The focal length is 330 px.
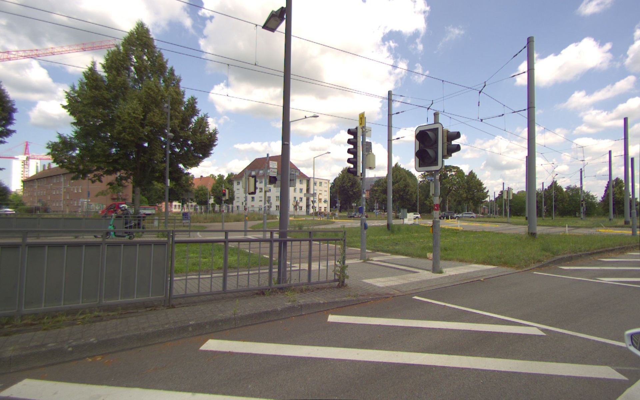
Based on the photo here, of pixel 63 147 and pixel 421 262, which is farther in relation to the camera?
pixel 63 147

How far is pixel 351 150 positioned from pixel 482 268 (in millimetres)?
4415

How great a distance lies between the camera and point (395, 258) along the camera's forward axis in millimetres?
9077

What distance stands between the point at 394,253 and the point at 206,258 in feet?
18.1

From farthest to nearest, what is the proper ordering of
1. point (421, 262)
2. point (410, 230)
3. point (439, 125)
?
point (410, 230) → point (421, 262) → point (439, 125)

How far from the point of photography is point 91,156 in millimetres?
23582

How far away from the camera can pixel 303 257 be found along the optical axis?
932cm

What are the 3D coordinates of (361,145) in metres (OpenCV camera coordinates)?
(1.13, -1.61, 9.58)

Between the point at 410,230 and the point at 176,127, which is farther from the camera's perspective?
the point at 176,127

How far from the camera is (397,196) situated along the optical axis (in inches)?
3048

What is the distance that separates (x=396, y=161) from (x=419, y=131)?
70223 mm

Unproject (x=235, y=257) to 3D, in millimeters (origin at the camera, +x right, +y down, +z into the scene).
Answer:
(-2361, 1422, 8900)

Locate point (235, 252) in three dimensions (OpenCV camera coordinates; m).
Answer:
(-2.62, 1.46, 9.93)

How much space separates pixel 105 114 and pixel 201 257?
63.1 ft

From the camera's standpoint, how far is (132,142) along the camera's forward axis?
2409cm

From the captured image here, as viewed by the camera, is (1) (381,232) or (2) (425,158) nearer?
(2) (425,158)

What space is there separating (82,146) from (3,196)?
7503 centimetres

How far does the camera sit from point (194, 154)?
2792cm

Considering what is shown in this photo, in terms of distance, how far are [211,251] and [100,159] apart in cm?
1904

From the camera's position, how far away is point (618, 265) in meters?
8.03

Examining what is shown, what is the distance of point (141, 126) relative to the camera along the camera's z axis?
21361 millimetres

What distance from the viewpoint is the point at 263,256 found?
8.99 m

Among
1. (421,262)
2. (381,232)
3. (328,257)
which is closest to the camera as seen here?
(421,262)
